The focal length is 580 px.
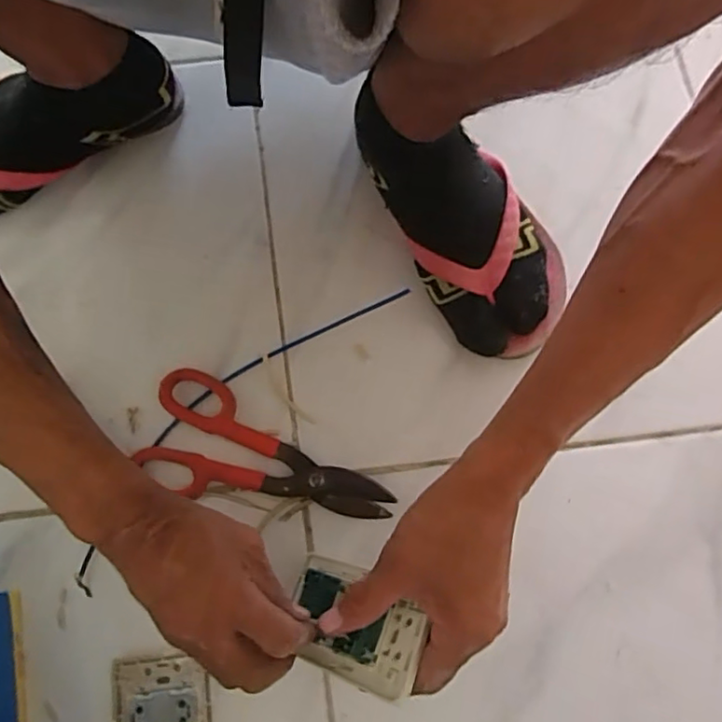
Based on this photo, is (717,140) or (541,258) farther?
(541,258)

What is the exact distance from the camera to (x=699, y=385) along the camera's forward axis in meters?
0.49

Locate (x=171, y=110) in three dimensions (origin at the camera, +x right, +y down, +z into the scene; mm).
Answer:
(-169, -219, 519)

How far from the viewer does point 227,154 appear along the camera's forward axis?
525 mm

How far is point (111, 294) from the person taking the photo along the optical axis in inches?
18.35

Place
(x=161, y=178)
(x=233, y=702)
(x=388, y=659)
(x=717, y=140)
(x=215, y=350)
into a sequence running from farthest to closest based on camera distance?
1. (x=161, y=178)
2. (x=215, y=350)
3. (x=233, y=702)
4. (x=388, y=659)
5. (x=717, y=140)

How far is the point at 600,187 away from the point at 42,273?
47.3 cm

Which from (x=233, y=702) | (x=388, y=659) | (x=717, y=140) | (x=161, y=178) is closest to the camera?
(x=717, y=140)

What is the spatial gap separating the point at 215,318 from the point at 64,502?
8.12 inches

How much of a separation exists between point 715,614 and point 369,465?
0.882ft

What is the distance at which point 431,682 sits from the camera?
316 mm

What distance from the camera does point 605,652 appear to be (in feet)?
1.37

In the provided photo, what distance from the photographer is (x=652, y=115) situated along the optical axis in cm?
55.8

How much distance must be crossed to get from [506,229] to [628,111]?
0.648ft

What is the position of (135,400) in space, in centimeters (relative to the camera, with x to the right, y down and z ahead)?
(-17.8, 3.1, 44.1)

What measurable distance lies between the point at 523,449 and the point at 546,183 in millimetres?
308

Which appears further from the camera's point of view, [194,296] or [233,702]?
[194,296]

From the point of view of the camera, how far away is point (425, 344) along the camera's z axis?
19.07 inches

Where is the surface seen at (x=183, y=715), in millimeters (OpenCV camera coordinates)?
(-114, 229, 347)

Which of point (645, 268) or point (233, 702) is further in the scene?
point (233, 702)

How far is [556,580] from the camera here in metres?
0.43

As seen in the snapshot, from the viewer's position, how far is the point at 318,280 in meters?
0.49

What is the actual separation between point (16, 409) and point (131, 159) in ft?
1.04
